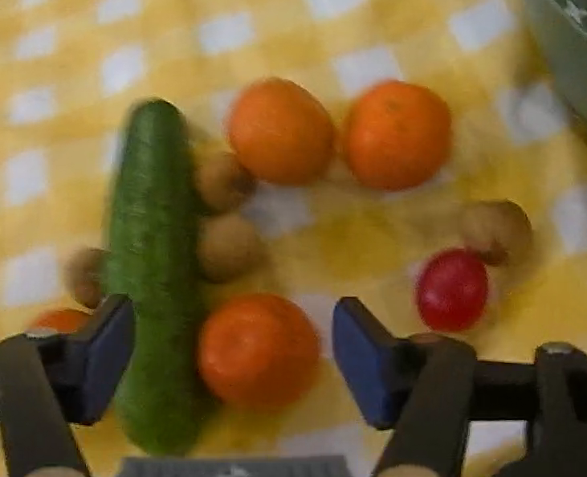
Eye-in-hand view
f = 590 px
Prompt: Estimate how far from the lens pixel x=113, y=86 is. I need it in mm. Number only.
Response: 315

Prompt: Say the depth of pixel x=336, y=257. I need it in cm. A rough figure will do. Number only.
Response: 25

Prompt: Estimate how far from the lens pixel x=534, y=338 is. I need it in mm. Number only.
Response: 213

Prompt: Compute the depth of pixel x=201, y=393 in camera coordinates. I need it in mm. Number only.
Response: 221

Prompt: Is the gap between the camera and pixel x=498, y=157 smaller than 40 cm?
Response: yes

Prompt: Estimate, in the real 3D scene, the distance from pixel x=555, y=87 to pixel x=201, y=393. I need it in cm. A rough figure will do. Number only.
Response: 20

